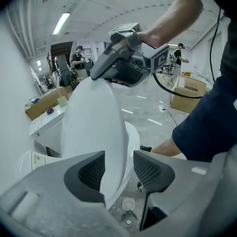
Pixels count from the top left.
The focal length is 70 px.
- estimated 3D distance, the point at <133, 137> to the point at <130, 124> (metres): 0.10
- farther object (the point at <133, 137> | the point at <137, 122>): point at <137, 122>
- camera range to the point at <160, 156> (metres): 0.08
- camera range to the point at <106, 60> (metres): 0.13
